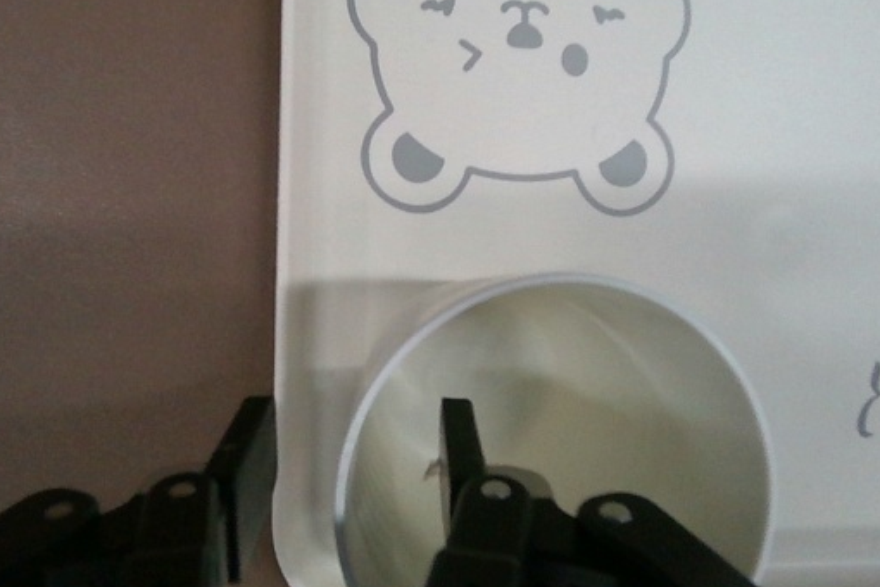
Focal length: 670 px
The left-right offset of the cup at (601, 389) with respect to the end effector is 6.7 cm to the right.
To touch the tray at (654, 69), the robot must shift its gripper 8.9 cm to the right, 10.0 cm up and 4.8 cm forward.
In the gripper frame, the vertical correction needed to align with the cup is 0.9 cm up.
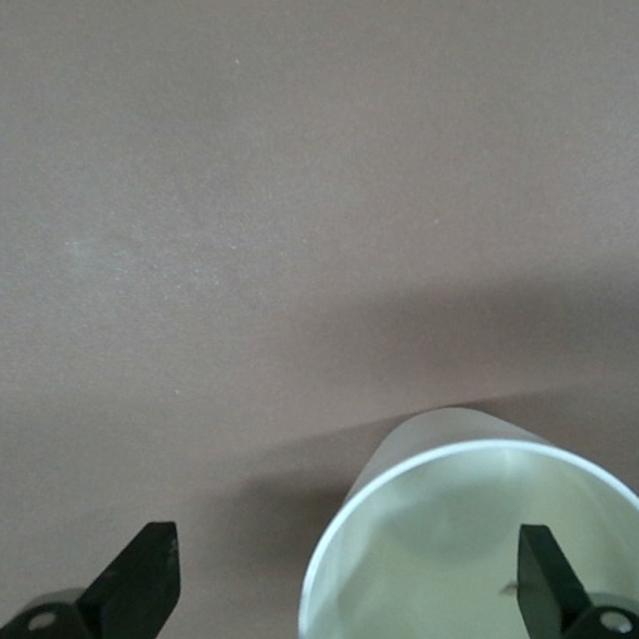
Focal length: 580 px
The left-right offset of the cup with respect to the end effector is 1.7 cm to the right.
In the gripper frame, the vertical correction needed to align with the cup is 2.0 cm down.
